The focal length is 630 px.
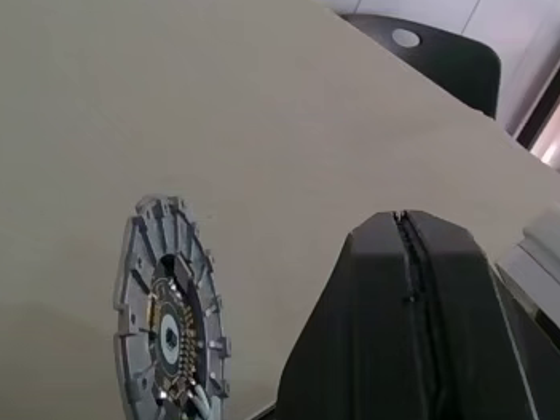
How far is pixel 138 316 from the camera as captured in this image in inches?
7.42

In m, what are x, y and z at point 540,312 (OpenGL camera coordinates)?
(0.076, -0.030, -0.178)

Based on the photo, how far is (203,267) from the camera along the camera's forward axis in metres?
0.228

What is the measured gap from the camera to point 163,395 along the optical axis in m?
0.194

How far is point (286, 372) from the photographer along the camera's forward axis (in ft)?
0.236

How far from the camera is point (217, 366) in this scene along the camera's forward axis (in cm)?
22.6

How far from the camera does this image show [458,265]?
0.245ft

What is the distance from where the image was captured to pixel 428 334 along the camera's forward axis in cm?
6.6

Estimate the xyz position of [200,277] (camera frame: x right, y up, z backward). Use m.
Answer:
(-0.028, -0.023, -0.226)

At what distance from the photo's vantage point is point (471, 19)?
114.6cm

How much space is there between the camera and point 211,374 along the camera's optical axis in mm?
221
